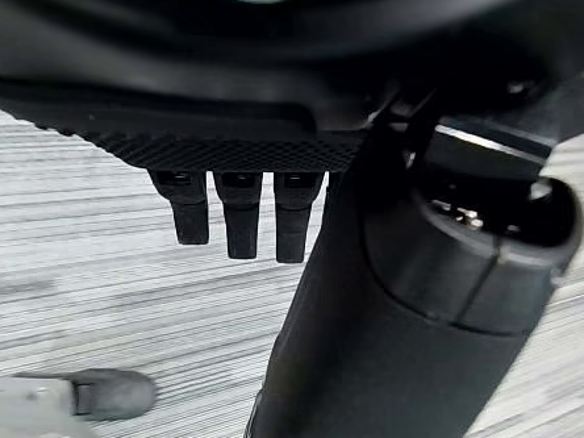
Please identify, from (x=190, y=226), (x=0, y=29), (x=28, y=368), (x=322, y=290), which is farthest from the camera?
(x=28, y=368)

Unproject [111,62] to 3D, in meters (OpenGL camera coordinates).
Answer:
(-0.024, 0.021, -0.053)

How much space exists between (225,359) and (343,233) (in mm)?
563

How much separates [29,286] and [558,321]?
1042mm

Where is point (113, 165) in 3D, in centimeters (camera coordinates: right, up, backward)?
(-24.6, 7.3, -54.1)

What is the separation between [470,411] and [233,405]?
0.576 meters

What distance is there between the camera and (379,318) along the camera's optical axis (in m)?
0.062

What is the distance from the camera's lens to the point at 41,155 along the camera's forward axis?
1.666ft

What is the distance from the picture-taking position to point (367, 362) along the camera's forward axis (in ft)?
0.215

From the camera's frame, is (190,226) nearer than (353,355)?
No

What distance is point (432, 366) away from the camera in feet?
0.203

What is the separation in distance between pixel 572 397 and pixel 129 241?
1.001 m

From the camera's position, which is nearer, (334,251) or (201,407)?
(334,251)

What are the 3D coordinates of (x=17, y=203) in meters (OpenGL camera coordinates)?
(-0.348, 0.020, -0.492)

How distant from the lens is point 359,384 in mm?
68

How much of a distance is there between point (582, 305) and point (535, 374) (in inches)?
9.43

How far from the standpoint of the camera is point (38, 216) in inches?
19.66

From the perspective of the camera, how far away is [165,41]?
50mm

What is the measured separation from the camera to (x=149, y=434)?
20.56 inches

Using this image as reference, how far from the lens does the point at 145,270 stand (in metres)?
0.543

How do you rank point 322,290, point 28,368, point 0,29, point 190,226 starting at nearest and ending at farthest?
point 0,29 < point 322,290 < point 190,226 < point 28,368
